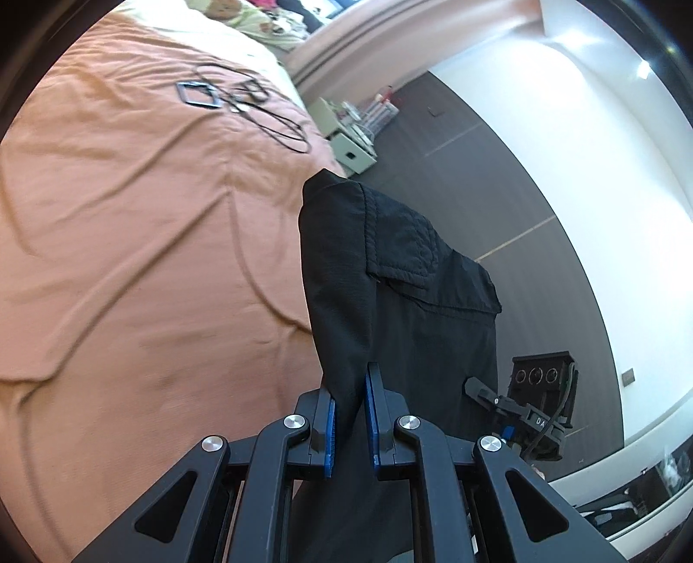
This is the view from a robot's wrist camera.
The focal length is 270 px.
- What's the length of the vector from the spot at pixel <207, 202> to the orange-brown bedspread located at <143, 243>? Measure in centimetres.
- That's roughly 10.9 centimetres.
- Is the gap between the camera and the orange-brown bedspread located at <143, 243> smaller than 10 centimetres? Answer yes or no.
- no
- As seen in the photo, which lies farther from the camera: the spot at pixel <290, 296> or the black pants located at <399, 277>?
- It would be the spot at pixel <290, 296>.
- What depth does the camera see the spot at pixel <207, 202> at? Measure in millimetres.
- I'd estimate 277 millimetres.
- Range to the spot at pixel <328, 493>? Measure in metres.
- 0.100 metres, roughly.
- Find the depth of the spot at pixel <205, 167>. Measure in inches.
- Looks like 11.3 inches.
